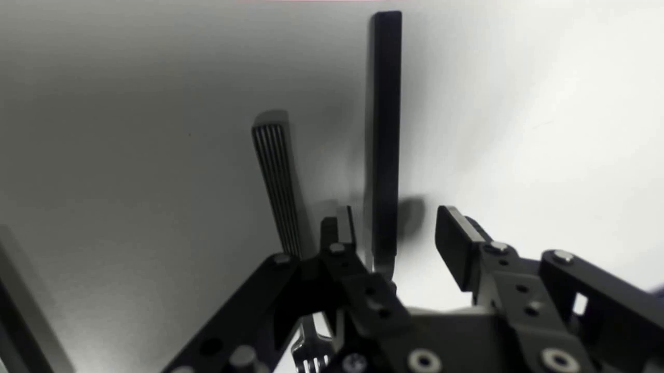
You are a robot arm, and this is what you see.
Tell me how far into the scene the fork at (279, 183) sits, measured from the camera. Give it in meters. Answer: I'd estimate 0.161 m.
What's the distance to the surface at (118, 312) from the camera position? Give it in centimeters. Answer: The surface at (118, 312) sits about 18.0 cm away.
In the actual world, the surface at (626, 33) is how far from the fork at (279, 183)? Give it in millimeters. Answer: Roughly 168 mm in a straight line.
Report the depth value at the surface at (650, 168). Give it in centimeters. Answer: Its depth is about 19.4 cm.
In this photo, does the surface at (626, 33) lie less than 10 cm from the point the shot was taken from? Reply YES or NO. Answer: NO
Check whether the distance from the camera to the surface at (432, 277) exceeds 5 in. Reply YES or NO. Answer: YES
